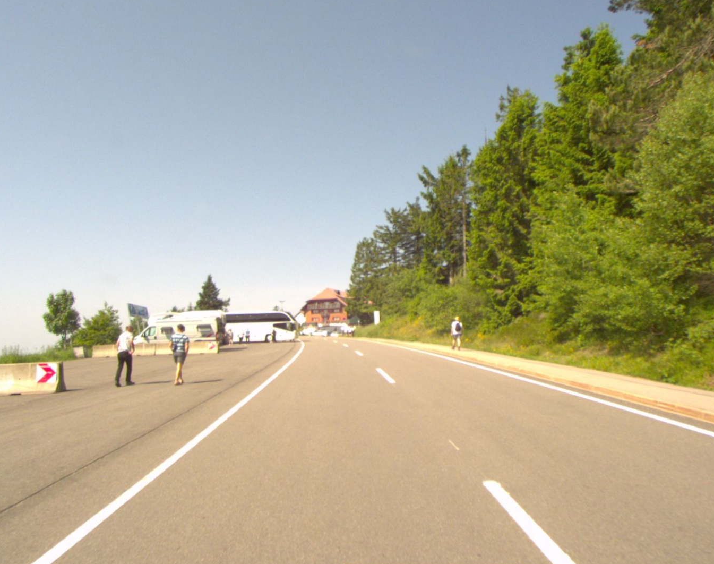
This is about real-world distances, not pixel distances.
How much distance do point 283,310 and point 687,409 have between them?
153 ft

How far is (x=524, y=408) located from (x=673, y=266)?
21.8ft

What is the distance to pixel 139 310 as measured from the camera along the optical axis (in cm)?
4736

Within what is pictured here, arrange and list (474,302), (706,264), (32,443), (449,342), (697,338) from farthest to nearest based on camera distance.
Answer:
(474,302), (449,342), (706,264), (697,338), (32,443)

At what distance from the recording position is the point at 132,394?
12542mm

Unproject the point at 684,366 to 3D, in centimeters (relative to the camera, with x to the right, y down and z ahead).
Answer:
(786, 206, 1166)

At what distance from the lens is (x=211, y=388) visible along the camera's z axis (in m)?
13.2

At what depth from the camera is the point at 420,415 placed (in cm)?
836

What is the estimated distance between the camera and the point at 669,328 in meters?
13.4

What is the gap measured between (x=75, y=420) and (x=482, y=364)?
1309 cm

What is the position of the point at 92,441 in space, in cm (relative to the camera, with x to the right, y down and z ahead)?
(-411, 246, 720)

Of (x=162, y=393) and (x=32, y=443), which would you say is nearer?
(x=32, y=443)

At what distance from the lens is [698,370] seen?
11.3 meters

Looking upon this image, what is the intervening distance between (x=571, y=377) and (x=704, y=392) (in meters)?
2.91

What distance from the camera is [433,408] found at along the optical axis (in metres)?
9.05

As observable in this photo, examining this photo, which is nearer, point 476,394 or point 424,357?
point 476,394

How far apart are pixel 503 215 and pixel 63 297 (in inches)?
1142

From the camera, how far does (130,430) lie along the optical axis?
25.5ft

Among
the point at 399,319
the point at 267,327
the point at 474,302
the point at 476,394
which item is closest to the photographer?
the point at 476,394

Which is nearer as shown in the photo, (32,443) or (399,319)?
(32,443)

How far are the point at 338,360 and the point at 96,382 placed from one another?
10.1 m

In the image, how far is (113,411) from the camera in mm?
9878

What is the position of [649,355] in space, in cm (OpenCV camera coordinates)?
(835, 214, 1388)
